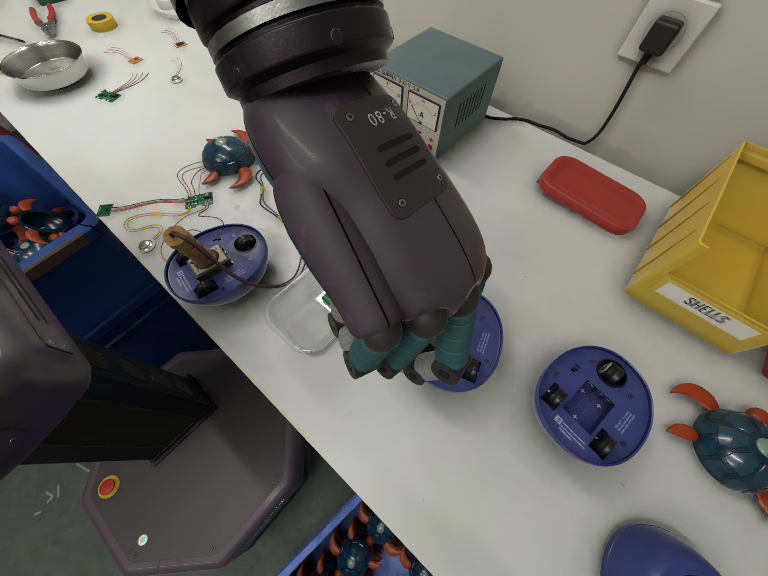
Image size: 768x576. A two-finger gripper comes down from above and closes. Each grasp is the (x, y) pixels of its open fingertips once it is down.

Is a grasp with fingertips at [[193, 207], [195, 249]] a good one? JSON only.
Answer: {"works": false, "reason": "finger_hits_object"}

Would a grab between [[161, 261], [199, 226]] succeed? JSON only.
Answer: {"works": true}

